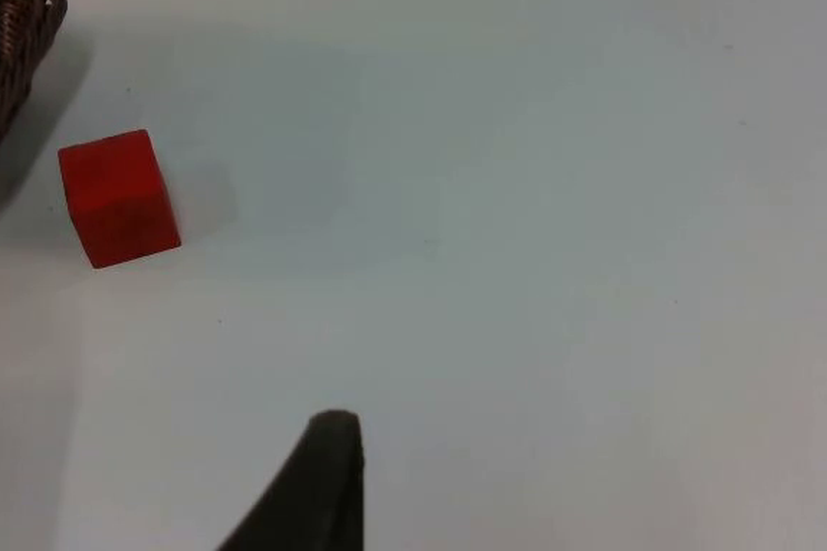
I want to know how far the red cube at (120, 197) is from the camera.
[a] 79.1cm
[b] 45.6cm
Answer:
[b]
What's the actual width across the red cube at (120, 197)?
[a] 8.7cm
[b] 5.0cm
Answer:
[b]
